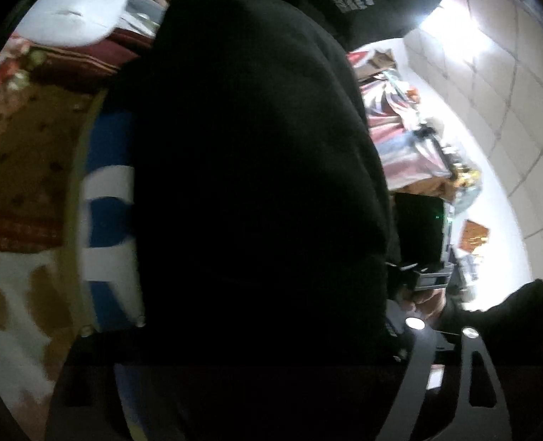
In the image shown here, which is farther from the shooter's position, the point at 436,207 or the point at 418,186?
the point at 418,186

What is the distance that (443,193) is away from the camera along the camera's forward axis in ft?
4.952

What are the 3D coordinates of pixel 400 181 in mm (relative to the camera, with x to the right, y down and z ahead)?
(1252, -381, 1843)

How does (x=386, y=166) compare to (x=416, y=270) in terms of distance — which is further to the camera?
(x=386, y=166)

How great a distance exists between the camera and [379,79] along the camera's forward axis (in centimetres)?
219.7

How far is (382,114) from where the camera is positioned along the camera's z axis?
2099 millimetres

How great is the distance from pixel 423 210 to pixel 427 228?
0.028 meters

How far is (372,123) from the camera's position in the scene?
7.069ft

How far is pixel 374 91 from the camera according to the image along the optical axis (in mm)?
2206

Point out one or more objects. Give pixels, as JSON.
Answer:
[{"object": "tiled ceiling", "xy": [487, 77]}, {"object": "large black garment", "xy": [252, 208]}]

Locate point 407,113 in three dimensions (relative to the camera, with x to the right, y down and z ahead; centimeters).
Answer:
(154.1, -123.3, 191.7)

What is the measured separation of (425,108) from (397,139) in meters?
1.044

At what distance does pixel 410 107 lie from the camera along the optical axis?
191.0cm

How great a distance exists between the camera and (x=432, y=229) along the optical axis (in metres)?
0.241

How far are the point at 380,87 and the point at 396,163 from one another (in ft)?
3.828

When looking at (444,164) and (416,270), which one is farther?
(444,164)

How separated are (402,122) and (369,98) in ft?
1.909

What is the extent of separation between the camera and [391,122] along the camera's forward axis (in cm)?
201.4
